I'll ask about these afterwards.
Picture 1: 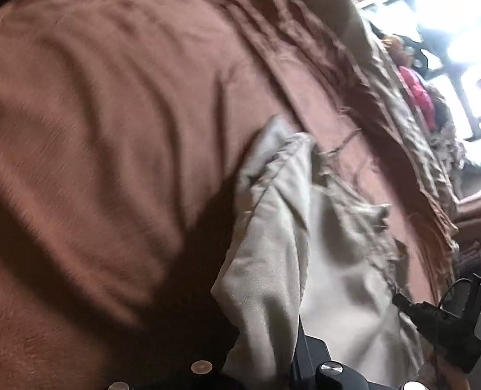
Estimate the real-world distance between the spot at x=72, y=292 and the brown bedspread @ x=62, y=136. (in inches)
3.7 inches
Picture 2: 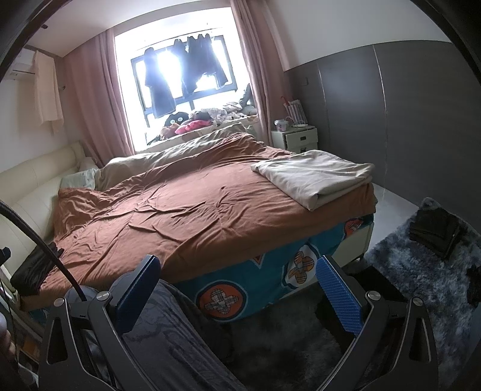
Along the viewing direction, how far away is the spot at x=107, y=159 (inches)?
65.9 inches
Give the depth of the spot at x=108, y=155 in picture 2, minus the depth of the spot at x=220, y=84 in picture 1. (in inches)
54.4 inches
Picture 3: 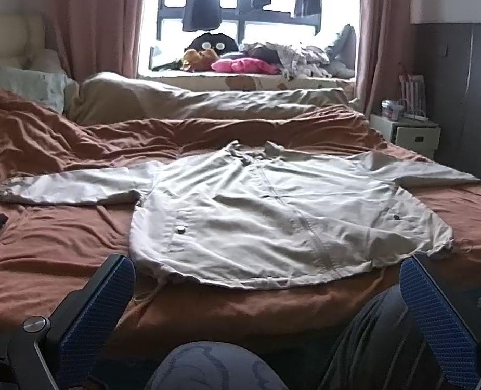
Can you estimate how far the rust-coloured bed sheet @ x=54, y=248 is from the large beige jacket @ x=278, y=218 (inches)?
17.3 inches
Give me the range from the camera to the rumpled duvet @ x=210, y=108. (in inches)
55.6 inches
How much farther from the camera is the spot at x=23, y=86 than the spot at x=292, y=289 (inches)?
27.0 inches
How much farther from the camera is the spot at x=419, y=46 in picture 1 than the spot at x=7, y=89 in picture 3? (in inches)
17.7 inches
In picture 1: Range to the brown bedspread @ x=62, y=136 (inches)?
5.6 inches
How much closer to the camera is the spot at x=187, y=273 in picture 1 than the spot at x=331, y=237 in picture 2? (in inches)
17.8 inches
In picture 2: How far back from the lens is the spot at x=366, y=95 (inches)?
44.1 inches
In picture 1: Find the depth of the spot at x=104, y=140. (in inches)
6.5 inches
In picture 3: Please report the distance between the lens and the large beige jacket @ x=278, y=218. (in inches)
24.9 inches
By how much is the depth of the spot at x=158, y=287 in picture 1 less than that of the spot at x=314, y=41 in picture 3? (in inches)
85.9 inches
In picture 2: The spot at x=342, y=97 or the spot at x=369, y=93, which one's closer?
the spot at x=369, y=93
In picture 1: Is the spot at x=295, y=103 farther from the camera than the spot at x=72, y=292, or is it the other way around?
the spot at x=295, y=103
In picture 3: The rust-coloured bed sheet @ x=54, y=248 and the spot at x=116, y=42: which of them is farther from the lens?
the spot at x=116, y=42
